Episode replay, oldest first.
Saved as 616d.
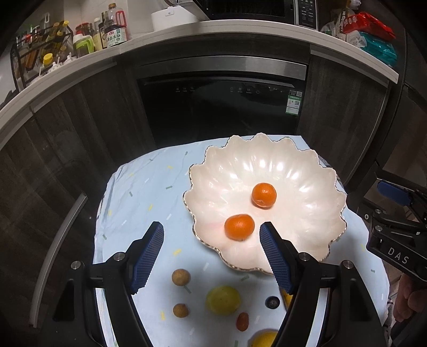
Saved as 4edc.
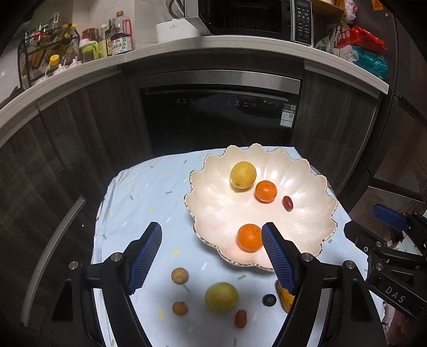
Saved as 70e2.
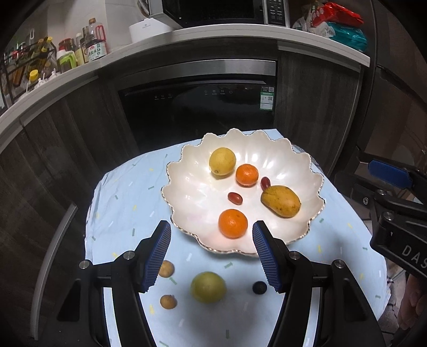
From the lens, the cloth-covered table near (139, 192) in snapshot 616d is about 0.33 meters away.
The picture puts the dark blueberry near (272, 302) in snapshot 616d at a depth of 0.18 meters.
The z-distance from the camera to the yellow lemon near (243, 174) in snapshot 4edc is 0.32 meters.
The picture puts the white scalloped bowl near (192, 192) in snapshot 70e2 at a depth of 0.31 meters.
